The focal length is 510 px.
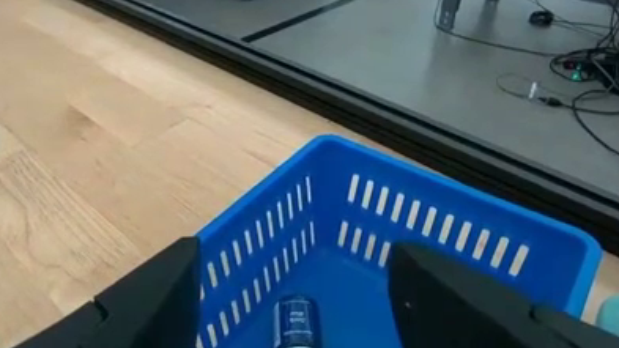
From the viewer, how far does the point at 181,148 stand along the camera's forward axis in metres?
0.313

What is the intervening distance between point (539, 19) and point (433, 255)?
299.5cm

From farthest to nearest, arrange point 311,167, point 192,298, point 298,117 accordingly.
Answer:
point 298,117, point 311,167, point 192,298

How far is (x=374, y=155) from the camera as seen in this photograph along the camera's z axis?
0.726 feet

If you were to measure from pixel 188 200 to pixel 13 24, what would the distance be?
331 mm

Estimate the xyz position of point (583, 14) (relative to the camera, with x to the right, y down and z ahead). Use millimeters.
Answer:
(1417, -834, 2856)

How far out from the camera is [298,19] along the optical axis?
2.704 metres

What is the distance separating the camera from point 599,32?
2.692 m

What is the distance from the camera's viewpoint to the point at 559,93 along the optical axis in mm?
2180

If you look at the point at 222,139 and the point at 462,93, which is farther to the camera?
the point at 462,93

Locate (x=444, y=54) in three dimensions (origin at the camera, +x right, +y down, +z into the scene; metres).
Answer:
(0.608, -0.549, 2.431)

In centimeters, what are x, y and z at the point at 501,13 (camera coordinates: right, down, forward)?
(100.8, -85.7, 285.7)

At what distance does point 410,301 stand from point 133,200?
0.689 feet

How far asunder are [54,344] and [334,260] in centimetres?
19.2

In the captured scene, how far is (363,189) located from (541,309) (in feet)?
0.497

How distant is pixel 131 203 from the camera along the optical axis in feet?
0.889

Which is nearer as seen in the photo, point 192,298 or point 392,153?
point 192,298

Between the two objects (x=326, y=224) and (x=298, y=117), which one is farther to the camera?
(x=298, y=117)

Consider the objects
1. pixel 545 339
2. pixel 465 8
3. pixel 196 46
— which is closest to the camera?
pixel 545 339

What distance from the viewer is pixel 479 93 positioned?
215.7 centimetres

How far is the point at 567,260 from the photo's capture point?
0.625 ft

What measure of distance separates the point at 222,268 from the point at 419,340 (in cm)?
10.9

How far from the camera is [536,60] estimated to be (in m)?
2.415
